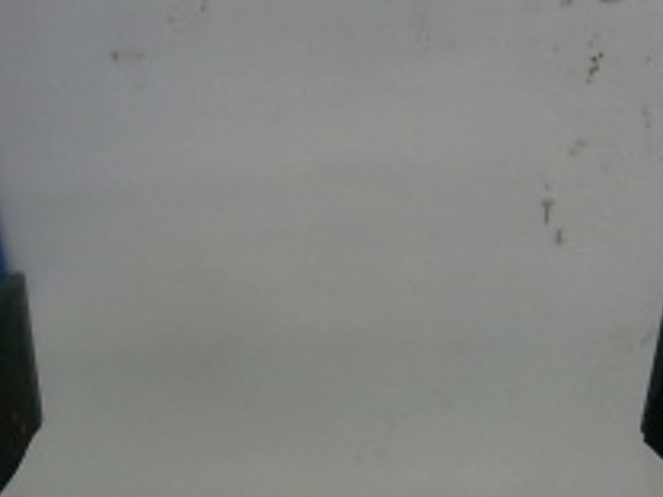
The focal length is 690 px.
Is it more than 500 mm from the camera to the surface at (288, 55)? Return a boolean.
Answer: false
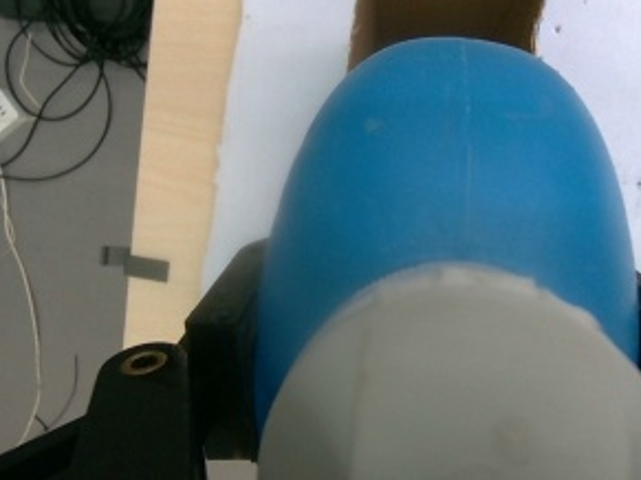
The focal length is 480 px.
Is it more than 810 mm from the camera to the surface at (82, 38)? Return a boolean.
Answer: true
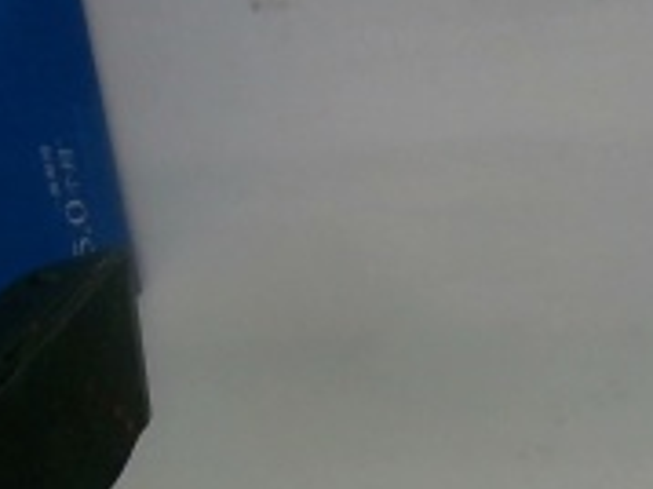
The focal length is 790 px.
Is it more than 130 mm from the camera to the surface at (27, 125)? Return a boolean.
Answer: true
